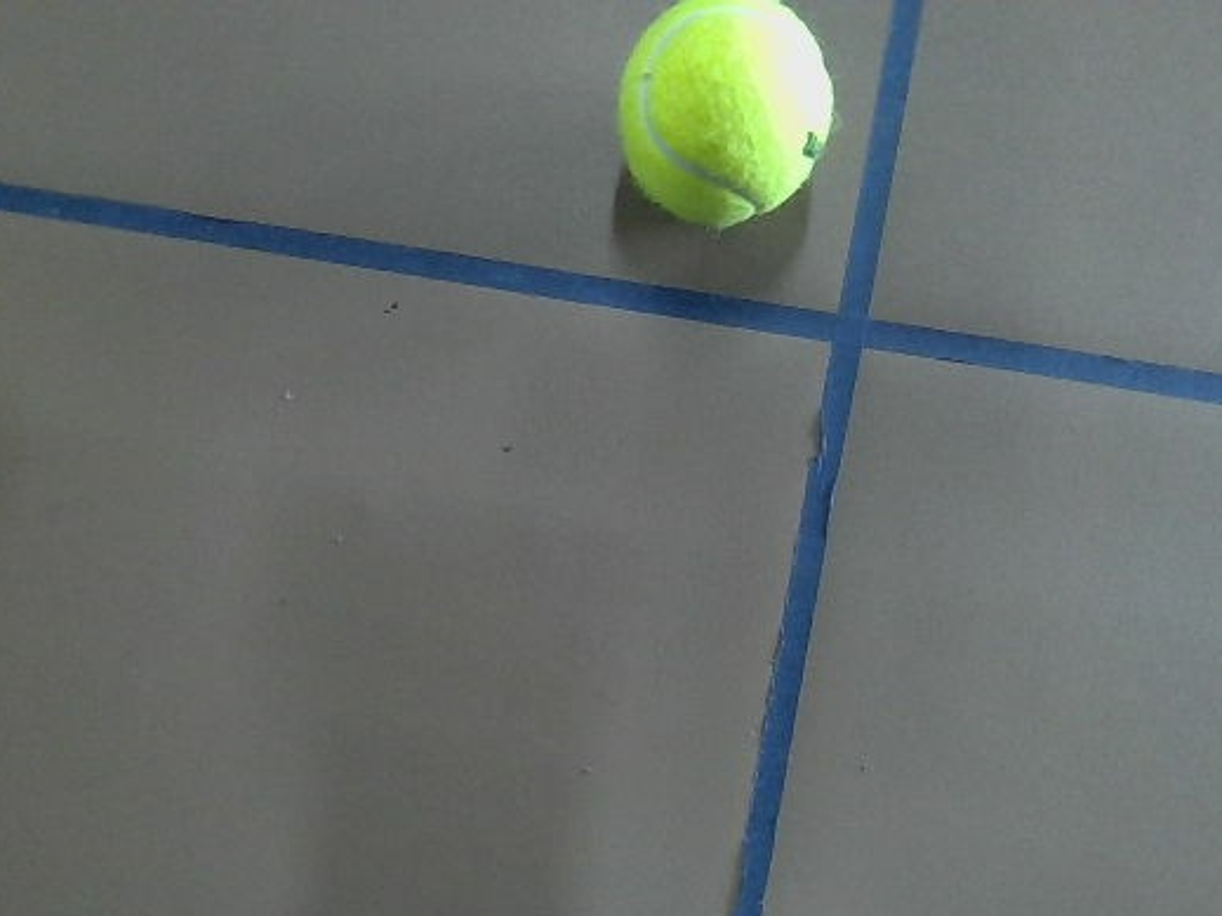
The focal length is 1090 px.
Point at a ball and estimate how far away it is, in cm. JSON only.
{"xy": [728, 95], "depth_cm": 31.7}
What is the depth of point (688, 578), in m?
0.376
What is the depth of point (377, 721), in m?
0.381
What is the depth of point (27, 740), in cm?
38.9
